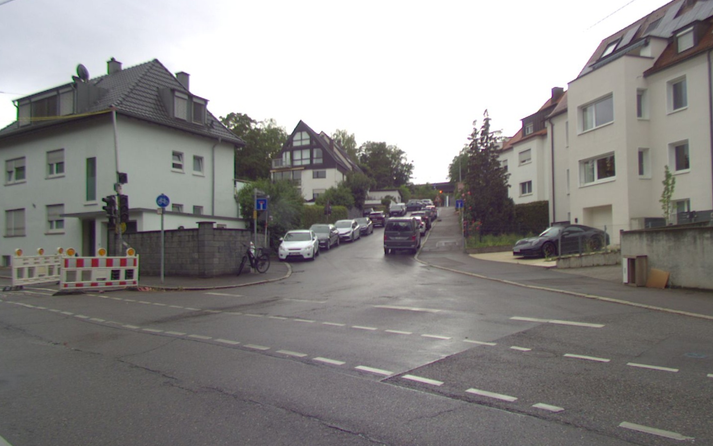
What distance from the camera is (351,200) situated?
162ft

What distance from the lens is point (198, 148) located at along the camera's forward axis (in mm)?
29262

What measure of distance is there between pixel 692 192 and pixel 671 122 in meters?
3.54

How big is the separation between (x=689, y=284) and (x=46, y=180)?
30.2m

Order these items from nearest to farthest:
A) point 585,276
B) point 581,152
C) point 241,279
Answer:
point 585,276
point 241,279
point 581,152

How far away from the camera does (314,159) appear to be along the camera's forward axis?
6945cm

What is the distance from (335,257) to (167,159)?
1063 centimetres

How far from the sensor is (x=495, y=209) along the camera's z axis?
3094cm

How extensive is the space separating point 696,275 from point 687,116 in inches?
581

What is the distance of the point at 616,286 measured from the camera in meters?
12.8

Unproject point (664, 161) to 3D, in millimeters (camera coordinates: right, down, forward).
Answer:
(15335, -2969, 24035)

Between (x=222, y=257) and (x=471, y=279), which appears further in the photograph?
(x=222, y=257)

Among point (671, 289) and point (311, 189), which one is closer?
point (671, 289)

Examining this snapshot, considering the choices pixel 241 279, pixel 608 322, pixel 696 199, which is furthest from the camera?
pixel 696 199

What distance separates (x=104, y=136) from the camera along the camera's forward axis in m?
25.3

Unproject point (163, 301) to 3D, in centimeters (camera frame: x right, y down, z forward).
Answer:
(-497, 197, 1284)

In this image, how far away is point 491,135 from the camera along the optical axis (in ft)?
107

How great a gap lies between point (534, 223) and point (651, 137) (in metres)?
10.4

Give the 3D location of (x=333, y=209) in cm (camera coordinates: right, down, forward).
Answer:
(-196, -110, 4248)

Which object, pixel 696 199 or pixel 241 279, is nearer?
pixel 241 279

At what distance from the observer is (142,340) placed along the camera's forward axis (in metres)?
25.6

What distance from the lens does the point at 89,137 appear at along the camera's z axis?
25945 millimetres

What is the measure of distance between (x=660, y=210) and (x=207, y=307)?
22.9m
